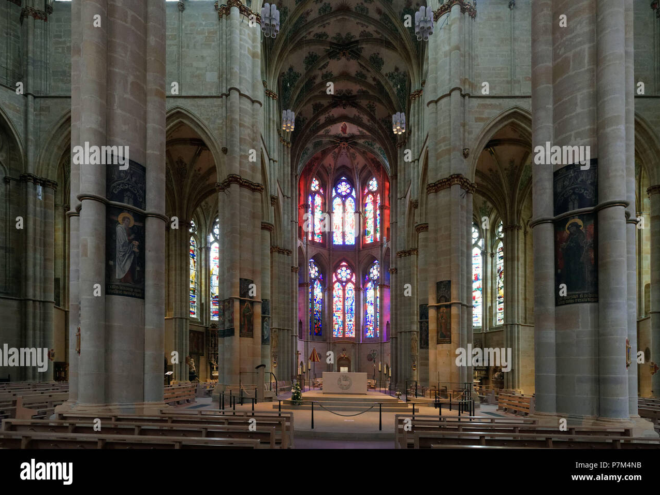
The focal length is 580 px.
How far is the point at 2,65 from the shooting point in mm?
26489

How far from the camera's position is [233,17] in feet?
88.1

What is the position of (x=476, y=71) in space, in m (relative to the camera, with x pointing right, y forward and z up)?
(6.70, 26.33, 8.04)

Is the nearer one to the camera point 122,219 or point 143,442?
point 143,442

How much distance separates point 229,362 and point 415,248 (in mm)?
19407

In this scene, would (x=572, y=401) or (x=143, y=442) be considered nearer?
(x=143, y=442)

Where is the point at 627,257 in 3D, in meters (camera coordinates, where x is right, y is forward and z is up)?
(6.26, 12.10, -0.20)

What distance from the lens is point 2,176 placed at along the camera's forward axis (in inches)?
1040

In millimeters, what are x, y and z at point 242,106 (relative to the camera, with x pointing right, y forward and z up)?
(-4082, 26724, 6544)

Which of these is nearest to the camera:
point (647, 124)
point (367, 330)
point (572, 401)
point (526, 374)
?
point (572, 401)

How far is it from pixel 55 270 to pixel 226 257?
37.0 ft

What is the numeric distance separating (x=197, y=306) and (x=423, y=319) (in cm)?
2043

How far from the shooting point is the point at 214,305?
44137mm

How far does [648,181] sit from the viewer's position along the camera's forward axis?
2493cm

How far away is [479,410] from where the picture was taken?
74.3ft

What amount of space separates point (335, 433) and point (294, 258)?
1323 inches

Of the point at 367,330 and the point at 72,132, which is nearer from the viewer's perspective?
the point at 72,132

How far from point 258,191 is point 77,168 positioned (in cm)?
1415

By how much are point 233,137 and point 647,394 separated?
2255 cm

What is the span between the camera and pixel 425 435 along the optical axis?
27.1ft

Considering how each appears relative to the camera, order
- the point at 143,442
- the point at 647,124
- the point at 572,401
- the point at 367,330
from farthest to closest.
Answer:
the point at 367,330 → the point at 647,124 → the point at 572,401 → the point at 143,442

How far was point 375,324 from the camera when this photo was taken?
59.0m

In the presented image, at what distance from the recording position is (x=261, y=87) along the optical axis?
2932 centimetres
